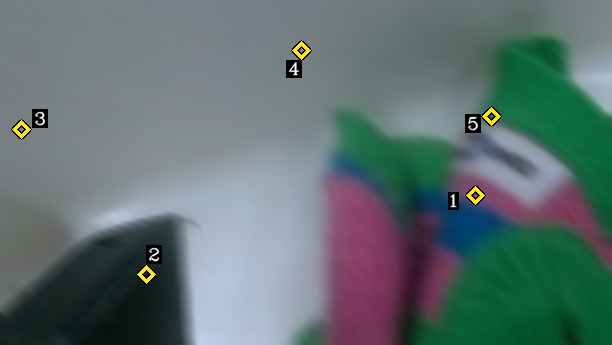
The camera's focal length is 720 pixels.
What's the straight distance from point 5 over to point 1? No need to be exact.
They're about 27 millimeters apart.
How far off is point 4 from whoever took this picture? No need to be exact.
The camera is 190 millimeters from point 4.
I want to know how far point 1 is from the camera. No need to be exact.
Approximately 162 millimeters.
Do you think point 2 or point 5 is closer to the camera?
Point 2 is closest.
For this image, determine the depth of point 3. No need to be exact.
About 189 millimeters.
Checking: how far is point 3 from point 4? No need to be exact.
The distance is about 73 millimeters.
